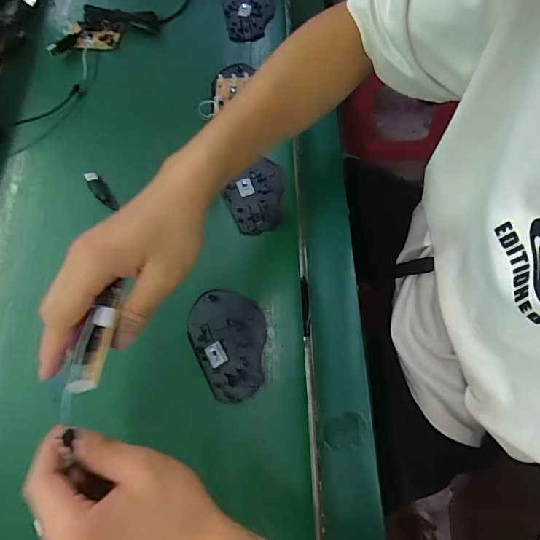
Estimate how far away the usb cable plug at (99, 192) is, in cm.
48.3
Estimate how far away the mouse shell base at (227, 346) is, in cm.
40.4
